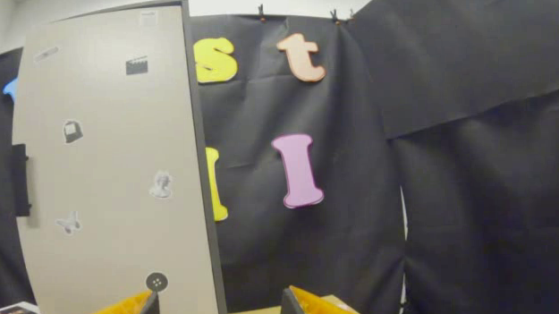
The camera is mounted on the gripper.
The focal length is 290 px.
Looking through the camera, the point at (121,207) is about 45 cm away.
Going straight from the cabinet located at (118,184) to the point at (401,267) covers 122 cm.
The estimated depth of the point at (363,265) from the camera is 114 cm.
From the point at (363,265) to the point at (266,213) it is 51 cm.
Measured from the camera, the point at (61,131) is 43 cm away.
